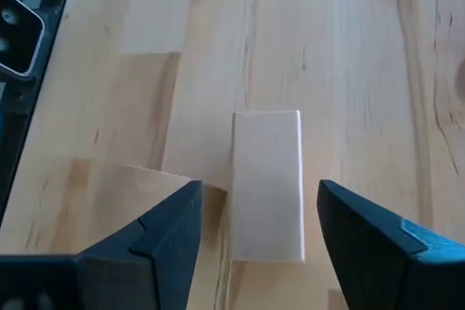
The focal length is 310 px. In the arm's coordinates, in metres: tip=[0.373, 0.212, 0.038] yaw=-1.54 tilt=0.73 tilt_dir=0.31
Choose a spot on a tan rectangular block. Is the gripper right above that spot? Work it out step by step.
Tan rectangular block: at (266, 182)
Spot straight below the gripper: (269, 198)
Gap right in the image ≈ -0.001 m
Gap up in the image ≈ 0.007 m
Image right, in the arm's axes = (cos(yaw), sin(yaw)) = (cos(-1.54), sin(-1.54)) = (0.031, -1.000)
Image up, in the arm's axes = (-sin(yaw), cos(yaw)) = (1.000, 0.031)
Move = gap right × image right + gap up × image up = -0.001 × (0.031, -1.000) + 0.007 × (1.000, 0.031) = (0.007, 0.001) m
Goal = tip + move = (0.373, 0.212) + (0.007, 0.001) = (0.380, 0.213) m
Length of the move = √(0.007² + 0.001²) = 0.007 m
Lined up (within 0.02 m)? 0.007 < 0.02, so yes
